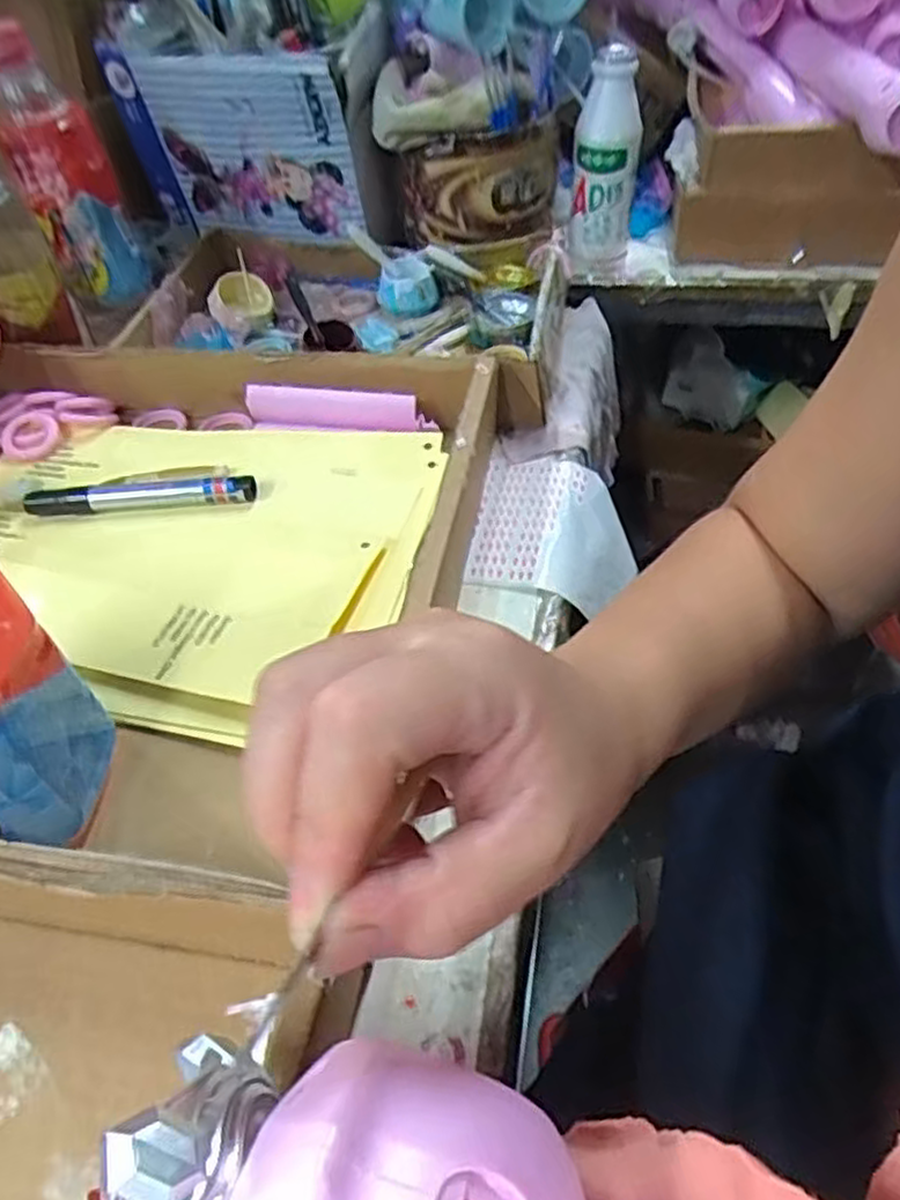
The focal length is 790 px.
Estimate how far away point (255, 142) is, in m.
0.56
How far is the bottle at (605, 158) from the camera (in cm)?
62.2
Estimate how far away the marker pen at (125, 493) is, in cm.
46.8
